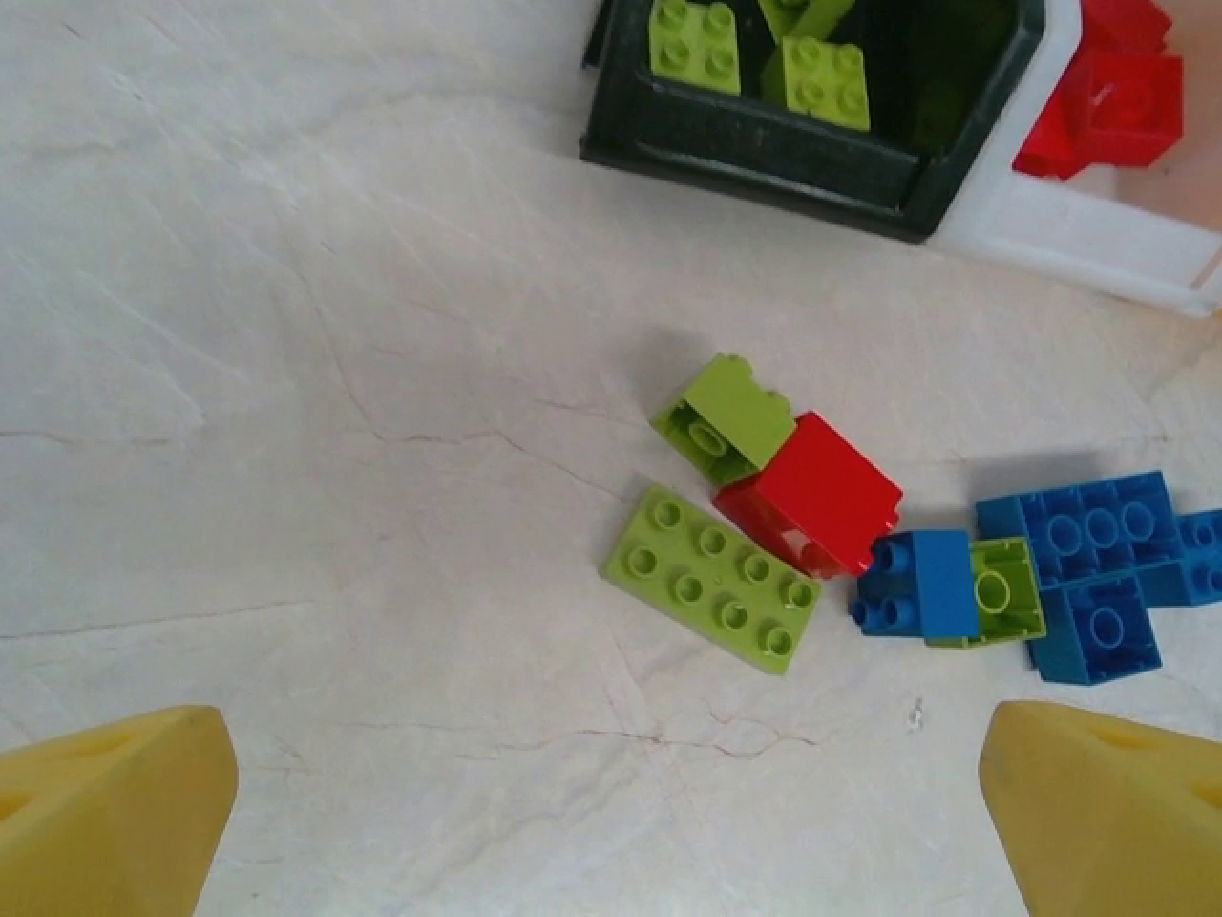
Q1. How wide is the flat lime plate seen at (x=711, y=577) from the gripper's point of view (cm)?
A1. approximately 3.2 centimetres

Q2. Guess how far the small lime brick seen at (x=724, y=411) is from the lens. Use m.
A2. approximately 0.214 metres

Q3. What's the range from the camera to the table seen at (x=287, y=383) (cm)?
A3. approximately 21.7 centimetres

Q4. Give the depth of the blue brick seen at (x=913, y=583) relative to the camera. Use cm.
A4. approximately 22.0 centimetres

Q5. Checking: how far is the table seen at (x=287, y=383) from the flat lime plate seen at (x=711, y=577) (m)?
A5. approximately 0.137 metres

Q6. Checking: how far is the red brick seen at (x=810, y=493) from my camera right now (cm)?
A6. approximately 21.5 centimetres

